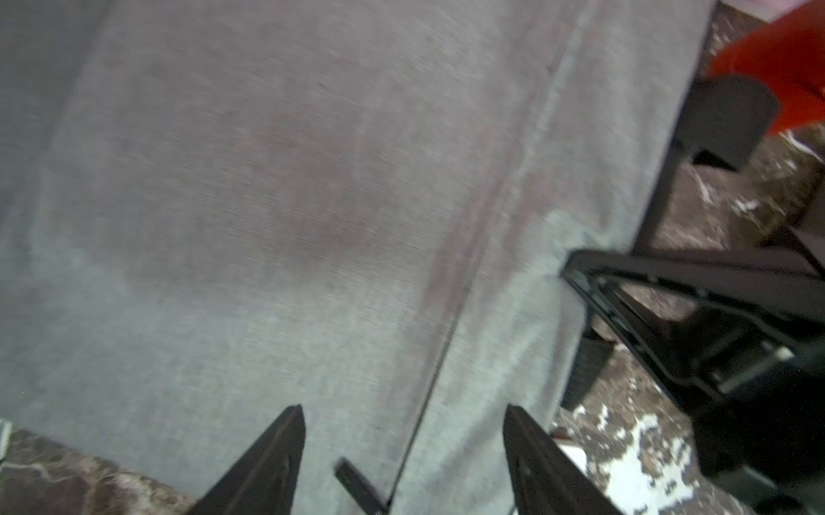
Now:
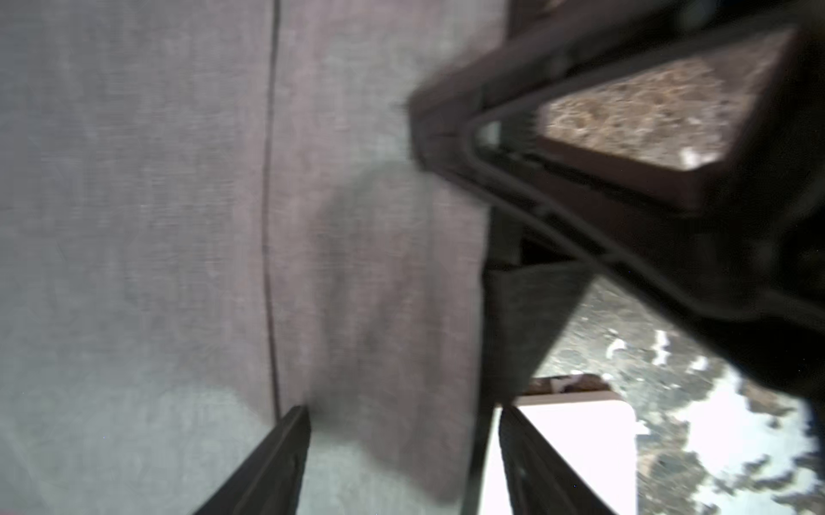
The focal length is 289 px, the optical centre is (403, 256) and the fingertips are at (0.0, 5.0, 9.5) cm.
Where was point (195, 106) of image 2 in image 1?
[430, 189]
